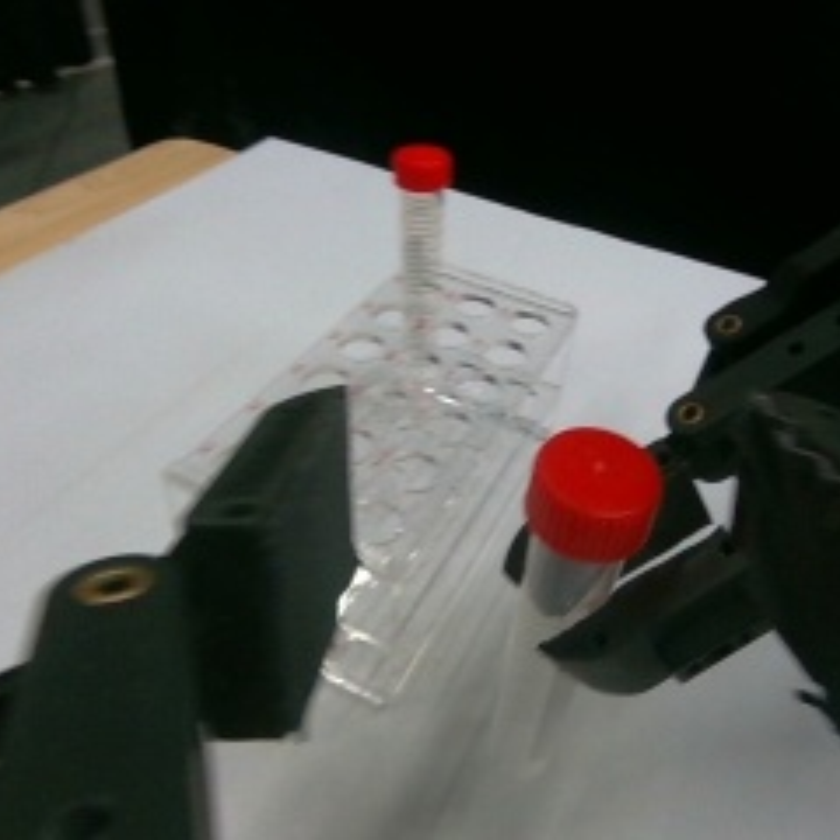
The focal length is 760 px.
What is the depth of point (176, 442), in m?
0.34
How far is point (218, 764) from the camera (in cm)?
23.4
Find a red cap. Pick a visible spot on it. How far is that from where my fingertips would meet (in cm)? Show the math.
Where the fingertips would meet: at (540, 471), depth ≈ 11.4 cm
Red cap: at (596, 477), depth ≈ 12.0 cm
Ahead = object depth - fingertip depth = 12.0 - 11.4 = 0.6 cm
Right of the fingertips ≈ 0.9 cm
Down from the fingertips ≈ 0.1 cm
Straight-line distance = √(ahead² + right² + down²) = √(0.6² + 0.9² + 0.1²) = 1.1 cm
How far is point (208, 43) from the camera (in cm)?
123.9
